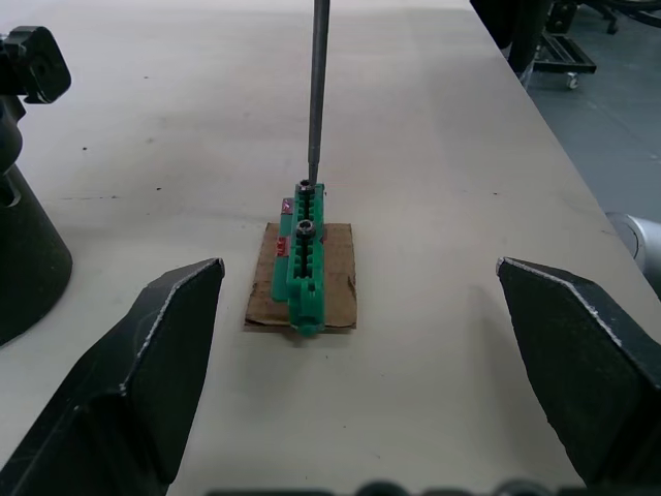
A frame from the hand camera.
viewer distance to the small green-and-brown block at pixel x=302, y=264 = 10.4 centimeters
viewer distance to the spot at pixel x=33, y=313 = 10.5 centimeters
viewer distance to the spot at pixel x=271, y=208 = 14.3 centimeters
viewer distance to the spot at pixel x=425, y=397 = 9.3 centimeters
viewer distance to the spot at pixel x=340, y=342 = 10.4 centimeters
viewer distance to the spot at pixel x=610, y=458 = 6.3 centimeters
